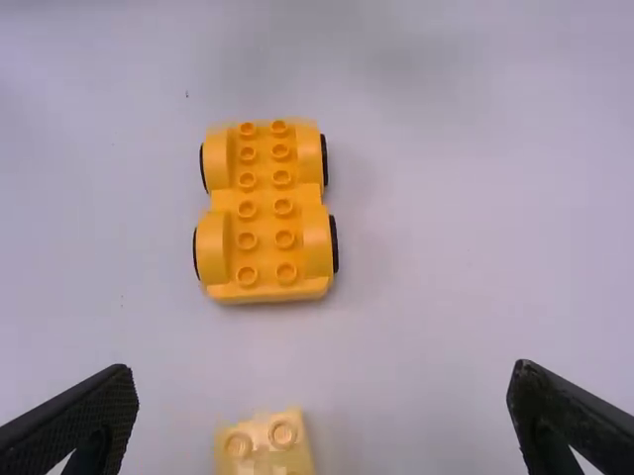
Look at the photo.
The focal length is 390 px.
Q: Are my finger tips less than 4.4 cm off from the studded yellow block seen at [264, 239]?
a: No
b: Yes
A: a
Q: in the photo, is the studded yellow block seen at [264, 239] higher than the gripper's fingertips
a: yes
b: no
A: a
